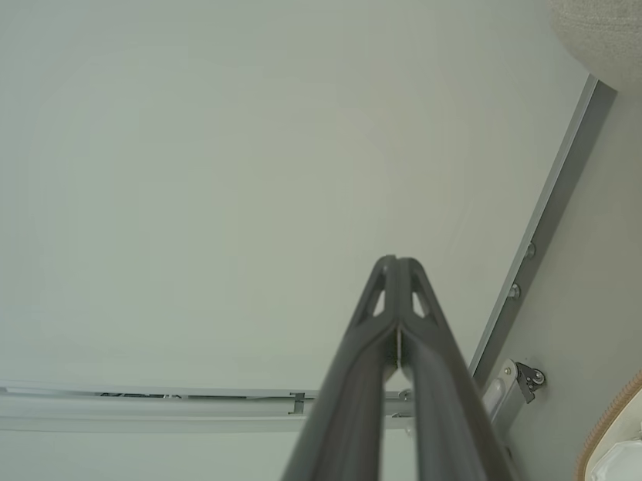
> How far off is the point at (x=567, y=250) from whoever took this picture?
66.2 cm.
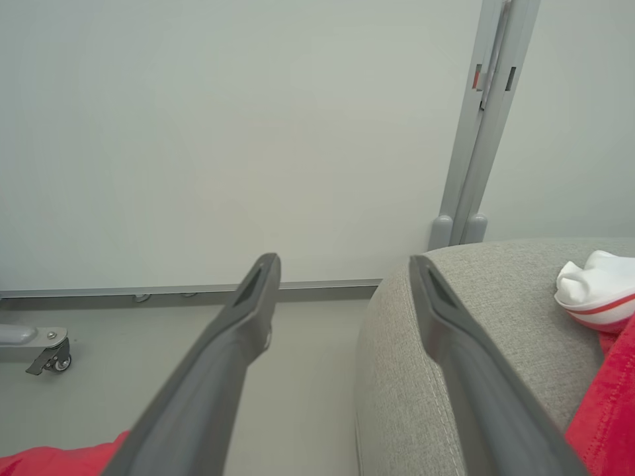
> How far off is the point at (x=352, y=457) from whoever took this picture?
48.7 cm.
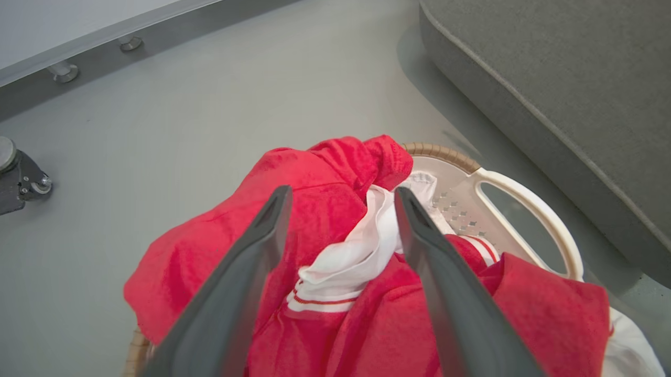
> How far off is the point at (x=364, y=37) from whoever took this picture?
48.7 cm.
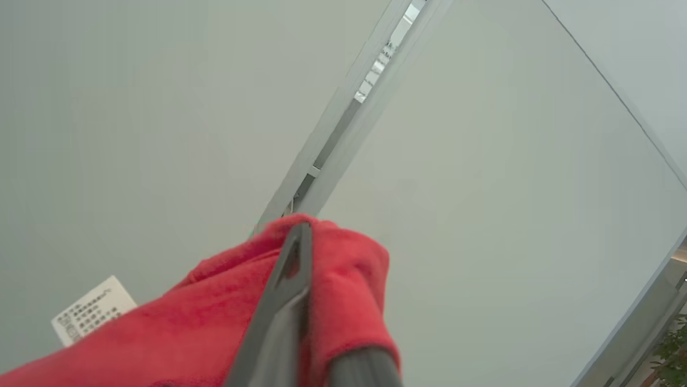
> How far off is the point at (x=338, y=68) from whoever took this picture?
57.7 cm.
